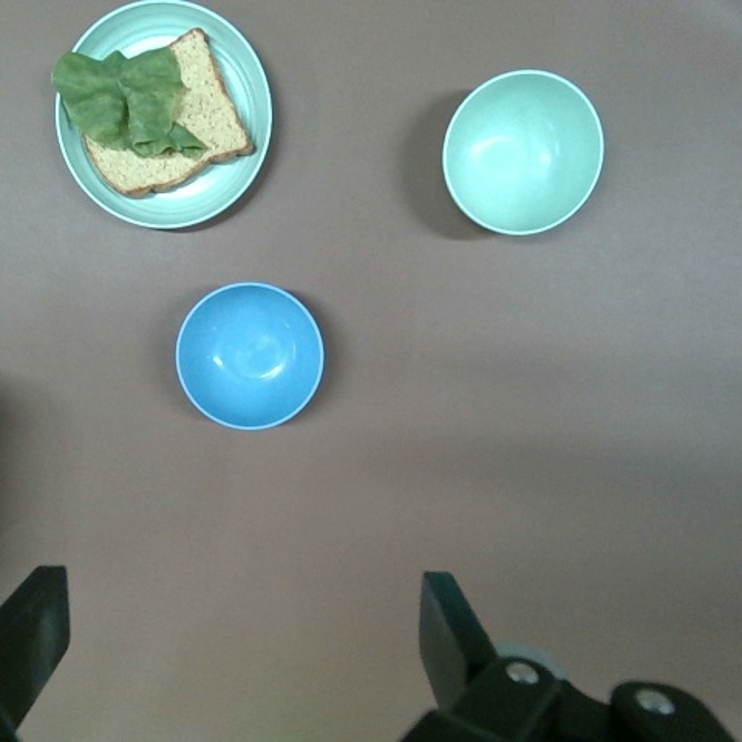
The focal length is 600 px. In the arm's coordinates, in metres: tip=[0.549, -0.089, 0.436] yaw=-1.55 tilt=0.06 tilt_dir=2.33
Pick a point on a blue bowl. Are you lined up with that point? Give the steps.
Blue bowl: at (251, 356)
Spot straight below the gripper: (290, 388)
Gap right in the picture ≈ -0.039 m
Gap up in the picture ≈ 0.029 m
Picture right, in the arm's axes = (cos(yaw), sin(yaw)) = (cos(-1.55), sin(-1.55)) = (0.021, -1.000)
Picture up, in the arm's axes = (-sin(yaw), cos(yaw)) = (1.000, 0.021)
Move = gap right × picture right + gap up × picture up = -0.039 × (0.021, -1.000) + 0.029 × (1.000, 0.021) = (0.028, 0.040) m
New position = tip + move = (0.549, -0.089) + (0.028, 0.040) = (0.577, -0.049) m
Length of the move = √(0.028² + 0.040²) = 0.049 m
Lined up (within 0.02 m)? 0.049 ≥ 0.02, so no
